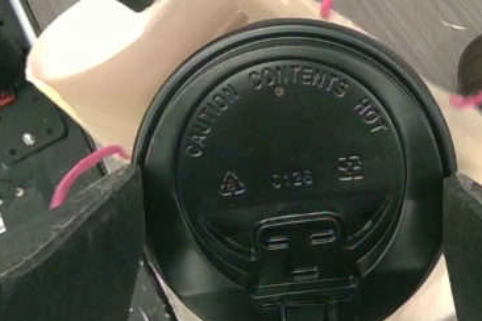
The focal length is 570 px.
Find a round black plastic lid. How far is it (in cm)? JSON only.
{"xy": [294, 157], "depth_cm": 14.1}
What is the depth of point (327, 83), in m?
0.14
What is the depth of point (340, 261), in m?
0.14
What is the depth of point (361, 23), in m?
0.59
